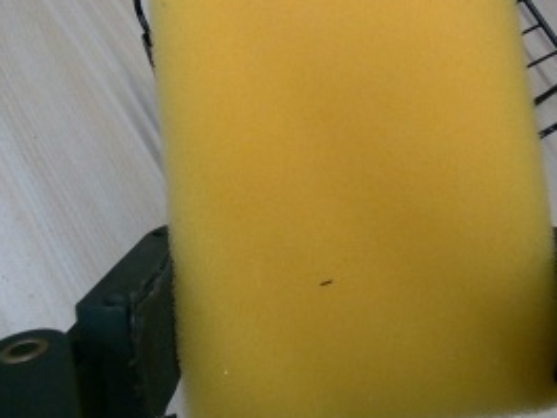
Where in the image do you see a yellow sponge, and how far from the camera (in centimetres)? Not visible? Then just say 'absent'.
(347, 202), 8.0 centimetres
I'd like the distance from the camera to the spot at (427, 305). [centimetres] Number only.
7.8
